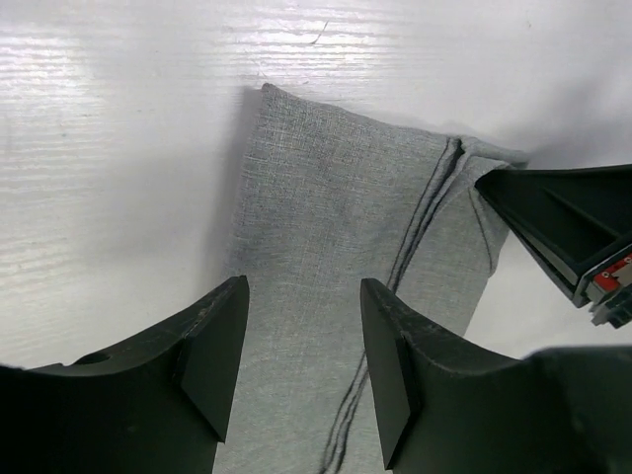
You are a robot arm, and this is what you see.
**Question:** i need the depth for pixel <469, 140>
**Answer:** I'd say 21.4 cm.

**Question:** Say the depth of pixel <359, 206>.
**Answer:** 20.9 cm.

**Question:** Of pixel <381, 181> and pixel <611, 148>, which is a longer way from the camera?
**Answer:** Farther: pixel <611, 148>

